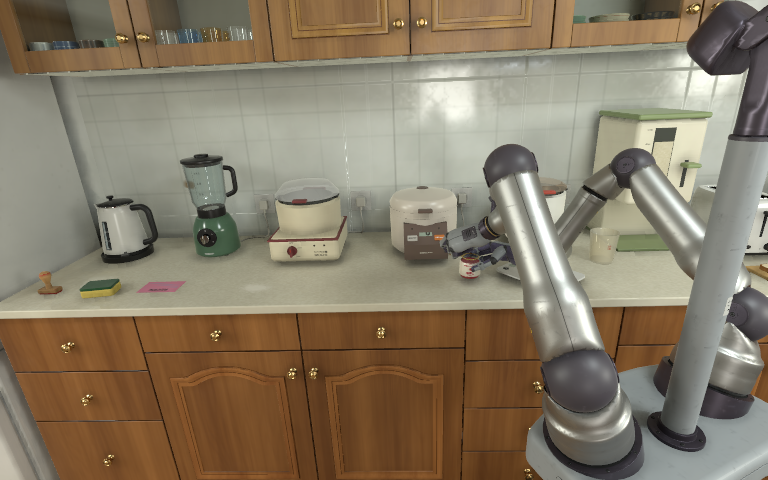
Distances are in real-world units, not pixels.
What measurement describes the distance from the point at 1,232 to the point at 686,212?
196.5 centimetres

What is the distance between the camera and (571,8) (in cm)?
119.4

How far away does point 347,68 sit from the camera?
1558mm

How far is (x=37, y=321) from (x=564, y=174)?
1.911m

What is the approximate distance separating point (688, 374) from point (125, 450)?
1.676m

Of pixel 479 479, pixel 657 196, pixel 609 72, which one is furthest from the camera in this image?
pixel 609 72

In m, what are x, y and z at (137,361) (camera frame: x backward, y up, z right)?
(-1.302, -0.384, -0.779)

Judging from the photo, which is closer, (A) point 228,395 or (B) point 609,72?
(A) point 228,395

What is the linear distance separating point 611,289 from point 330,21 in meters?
1.147

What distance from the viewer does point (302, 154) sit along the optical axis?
1.676 meters

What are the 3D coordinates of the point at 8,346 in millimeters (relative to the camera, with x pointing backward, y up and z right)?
(-1298, -336, -1184)

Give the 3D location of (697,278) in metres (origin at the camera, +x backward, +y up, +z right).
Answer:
(-0.654, -0.061, 0.498)

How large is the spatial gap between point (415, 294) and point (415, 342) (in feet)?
0.485

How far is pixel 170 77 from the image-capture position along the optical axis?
5.217 ft

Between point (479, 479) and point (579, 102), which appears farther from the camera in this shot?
point (579, 102)

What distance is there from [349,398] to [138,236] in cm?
102.1

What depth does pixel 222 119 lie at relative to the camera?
5.376 feet

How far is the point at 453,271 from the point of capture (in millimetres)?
1367

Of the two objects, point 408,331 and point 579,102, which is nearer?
point 408,331

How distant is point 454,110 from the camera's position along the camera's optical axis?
62.89 inches

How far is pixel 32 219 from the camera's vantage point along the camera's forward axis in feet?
4.831

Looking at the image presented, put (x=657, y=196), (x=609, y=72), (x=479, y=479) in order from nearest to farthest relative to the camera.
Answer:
1. (x=657, y=196)
2. (x=479, y=479)
3. (x=609, y=72)

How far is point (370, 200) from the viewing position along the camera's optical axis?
1.727 m
